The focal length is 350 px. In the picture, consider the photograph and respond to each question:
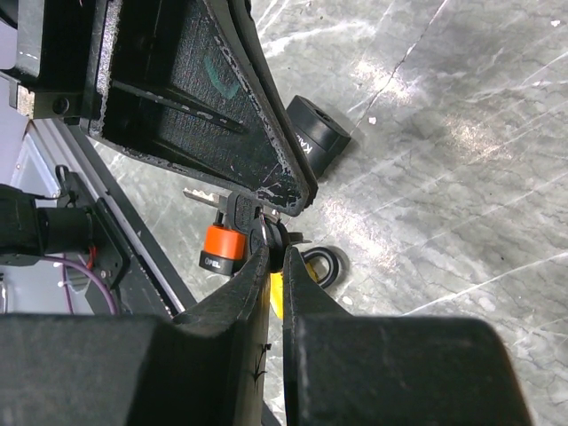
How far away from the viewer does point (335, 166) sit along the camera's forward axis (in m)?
0.29

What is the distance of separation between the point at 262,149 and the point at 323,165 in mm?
152

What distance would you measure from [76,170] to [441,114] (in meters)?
0.52

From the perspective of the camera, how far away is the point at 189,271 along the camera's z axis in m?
0.39

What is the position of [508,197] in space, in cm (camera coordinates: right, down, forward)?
(13.7, -0.9, 21.8)

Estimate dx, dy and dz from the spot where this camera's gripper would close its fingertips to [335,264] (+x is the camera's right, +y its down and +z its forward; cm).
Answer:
(4.1, 2.3, 12.2)

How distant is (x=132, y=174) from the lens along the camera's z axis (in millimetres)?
450

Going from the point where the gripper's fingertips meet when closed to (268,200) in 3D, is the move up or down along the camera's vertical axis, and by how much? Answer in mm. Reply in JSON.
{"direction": "up", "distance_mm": 23}

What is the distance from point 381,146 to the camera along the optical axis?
0.871 feet

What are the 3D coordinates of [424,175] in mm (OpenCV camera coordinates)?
(95, -25, 247)

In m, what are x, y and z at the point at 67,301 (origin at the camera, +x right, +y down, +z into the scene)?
(-0.336, 0.136, 0.522)

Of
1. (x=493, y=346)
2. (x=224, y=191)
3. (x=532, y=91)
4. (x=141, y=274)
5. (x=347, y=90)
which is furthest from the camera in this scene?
(x=141, y=274)

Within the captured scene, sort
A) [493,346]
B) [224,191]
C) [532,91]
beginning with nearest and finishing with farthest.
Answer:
[493,346], [532,91], [224,191]

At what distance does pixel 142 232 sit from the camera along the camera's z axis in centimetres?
43.8

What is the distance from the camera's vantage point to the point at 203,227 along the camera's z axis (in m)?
0.37

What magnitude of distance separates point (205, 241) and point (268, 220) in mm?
205

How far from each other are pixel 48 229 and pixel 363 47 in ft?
1.38

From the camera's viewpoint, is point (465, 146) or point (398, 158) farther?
point (398, 158)

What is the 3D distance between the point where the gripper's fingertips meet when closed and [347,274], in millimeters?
143

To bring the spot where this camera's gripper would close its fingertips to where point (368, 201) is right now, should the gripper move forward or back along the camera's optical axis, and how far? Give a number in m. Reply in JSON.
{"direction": "forward", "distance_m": 0.121}

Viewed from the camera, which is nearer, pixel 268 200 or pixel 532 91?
pixel 268 200

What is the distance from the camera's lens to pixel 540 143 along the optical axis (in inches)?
8.23

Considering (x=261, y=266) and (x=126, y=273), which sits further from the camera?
(x=126, y=273)

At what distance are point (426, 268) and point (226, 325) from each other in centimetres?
20.7

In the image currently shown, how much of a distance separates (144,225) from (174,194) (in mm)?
71

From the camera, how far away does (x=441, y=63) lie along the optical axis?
0.24 metres

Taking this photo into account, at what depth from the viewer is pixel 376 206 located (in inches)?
10.48
